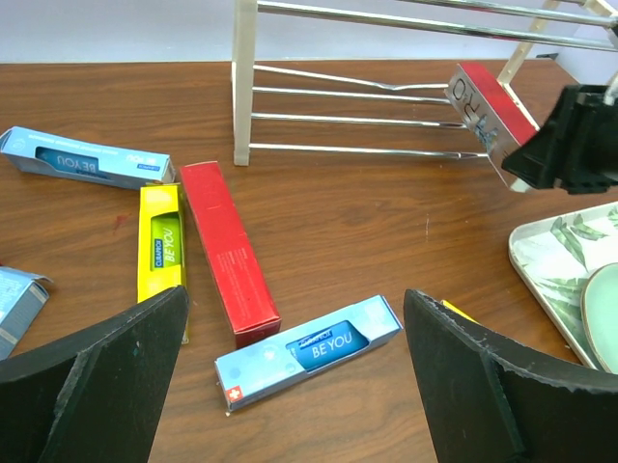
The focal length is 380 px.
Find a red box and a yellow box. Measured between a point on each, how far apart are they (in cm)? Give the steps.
Red box: pixel (254, 317), depth ≈ 30.6 cm
Yellow box: pixel (161, 270), depth ≈ 33.0 cm
Difference across the image ≈ 9.3 cm
Depth difference = 33.0 - 30.6 = 2.4 cm
Straight-line distance = sqrt(difference across the image^2 + depth difference^2) = sqrt(9.3^2 + 2.4^2) = 9.6 cm
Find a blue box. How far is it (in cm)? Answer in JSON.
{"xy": [254, 371], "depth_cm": 29.6}
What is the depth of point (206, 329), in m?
0.34
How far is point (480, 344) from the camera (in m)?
0.09
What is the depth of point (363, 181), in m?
0.49
